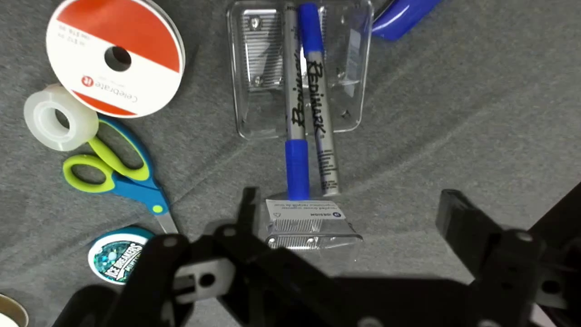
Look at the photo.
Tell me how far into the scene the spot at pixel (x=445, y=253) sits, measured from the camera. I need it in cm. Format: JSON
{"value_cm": 49.6}
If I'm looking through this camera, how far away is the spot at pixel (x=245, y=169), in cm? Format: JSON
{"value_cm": 36.7}
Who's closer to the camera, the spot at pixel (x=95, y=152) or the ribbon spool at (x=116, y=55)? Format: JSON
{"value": "ribbon spool at (x=116, y=55)"}
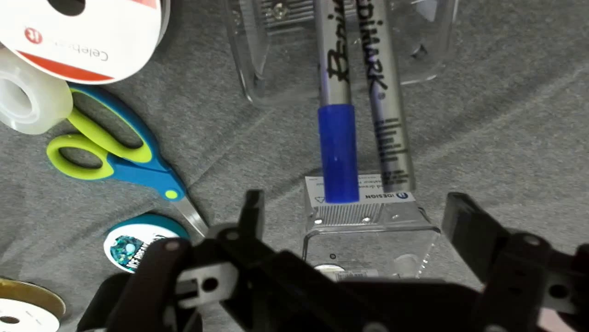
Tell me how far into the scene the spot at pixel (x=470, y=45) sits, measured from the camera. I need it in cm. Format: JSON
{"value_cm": 24.2}
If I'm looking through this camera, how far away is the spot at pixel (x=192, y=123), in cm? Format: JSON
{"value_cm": 26.6}
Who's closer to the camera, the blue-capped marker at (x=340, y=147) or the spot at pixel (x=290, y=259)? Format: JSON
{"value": "spot at pixel (x=290, y=259)"}
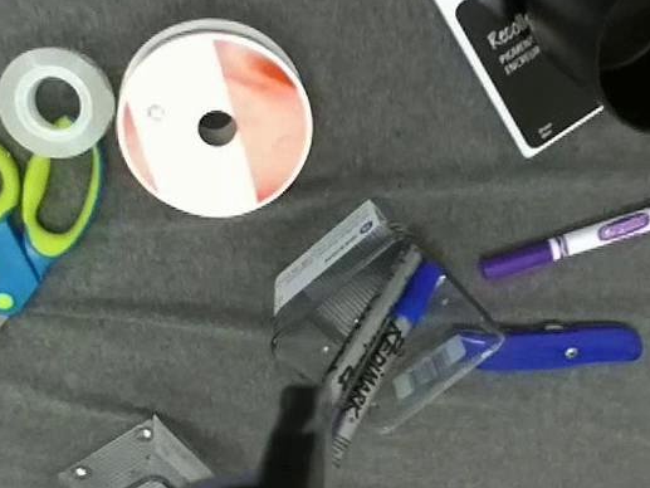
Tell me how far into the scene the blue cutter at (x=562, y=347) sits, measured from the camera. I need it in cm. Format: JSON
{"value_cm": 61.6}
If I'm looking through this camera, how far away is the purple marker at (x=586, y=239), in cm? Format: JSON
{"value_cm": 58.4}
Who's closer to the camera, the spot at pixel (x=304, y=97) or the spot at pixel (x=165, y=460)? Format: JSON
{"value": "spot at pixel (x=304, y=97)"}
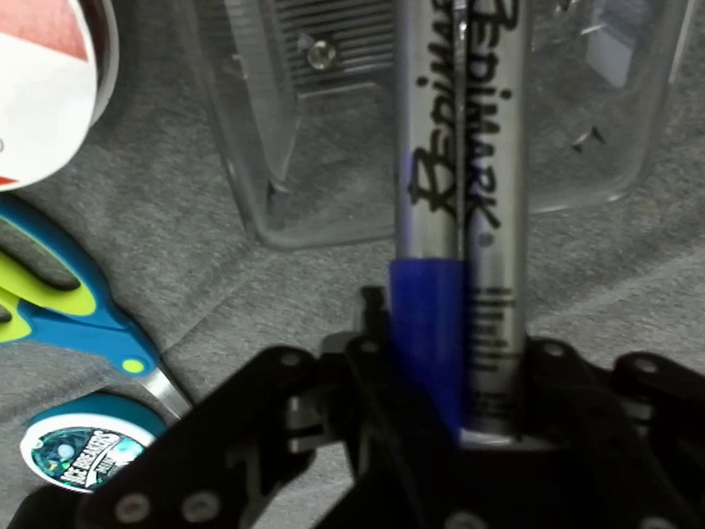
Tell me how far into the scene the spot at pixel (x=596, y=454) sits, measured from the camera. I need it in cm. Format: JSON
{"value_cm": 8.6}
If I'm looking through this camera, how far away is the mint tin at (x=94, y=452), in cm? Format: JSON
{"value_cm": 29.9}
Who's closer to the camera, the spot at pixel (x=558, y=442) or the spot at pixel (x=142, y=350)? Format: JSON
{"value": "spot at pixel (x=558, y=442)"}
